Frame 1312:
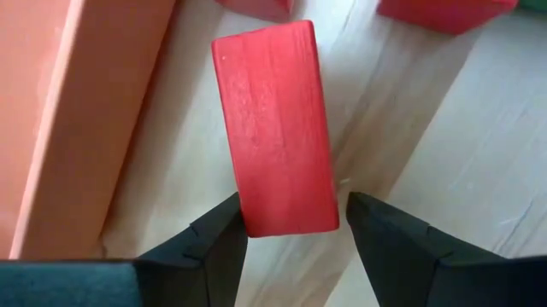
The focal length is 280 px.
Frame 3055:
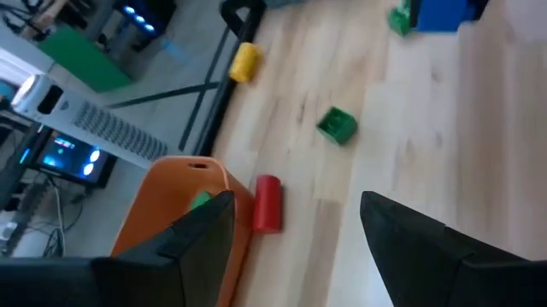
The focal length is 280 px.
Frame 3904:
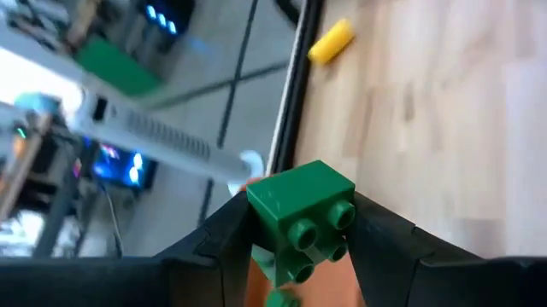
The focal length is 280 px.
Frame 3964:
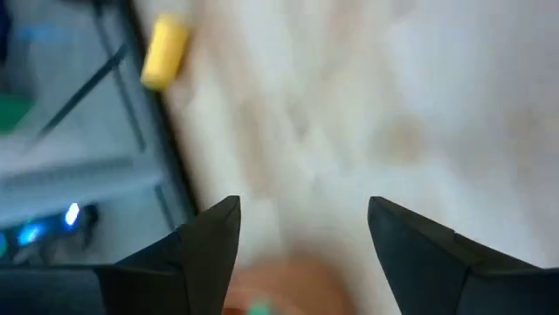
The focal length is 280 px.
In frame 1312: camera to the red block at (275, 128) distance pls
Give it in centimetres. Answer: 8.0 centimetres
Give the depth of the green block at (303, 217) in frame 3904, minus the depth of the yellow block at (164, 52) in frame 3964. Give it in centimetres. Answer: -18.5 centimetres
